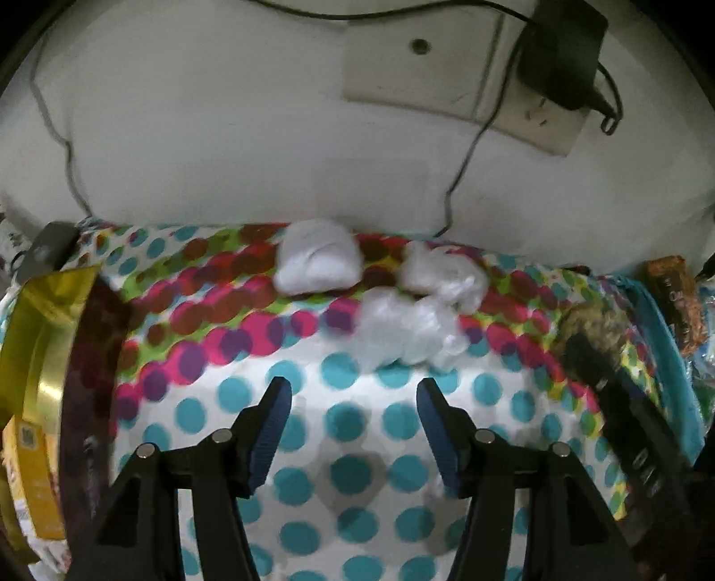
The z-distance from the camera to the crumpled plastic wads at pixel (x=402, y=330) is 152 millimetres.
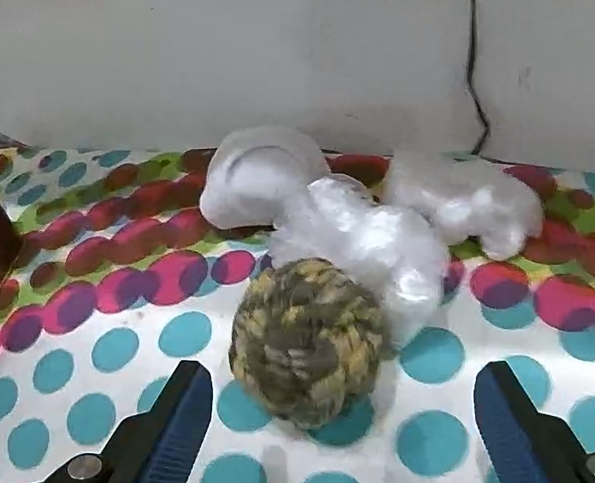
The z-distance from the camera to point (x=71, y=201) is 294 millimetres.
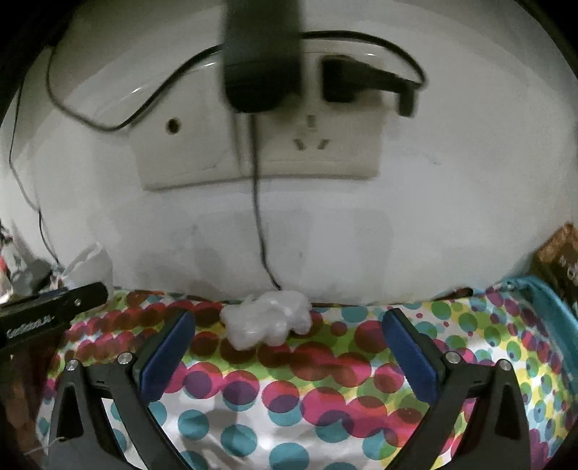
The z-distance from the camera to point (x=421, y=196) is 124 millimetres.
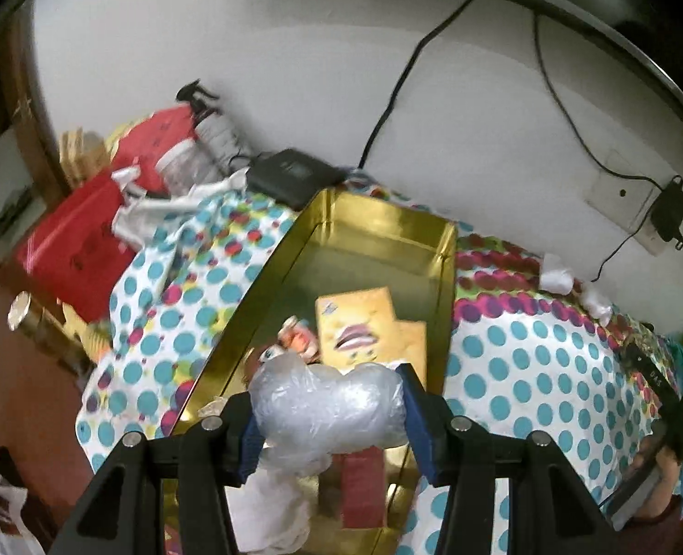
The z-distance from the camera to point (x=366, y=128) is 343 millimetres.
